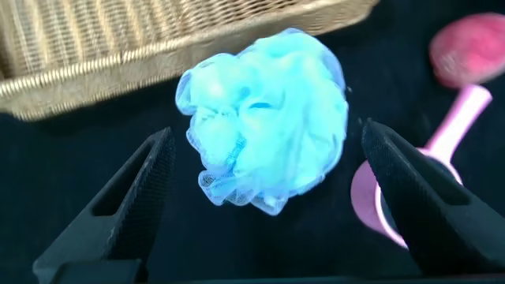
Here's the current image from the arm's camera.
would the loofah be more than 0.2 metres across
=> No
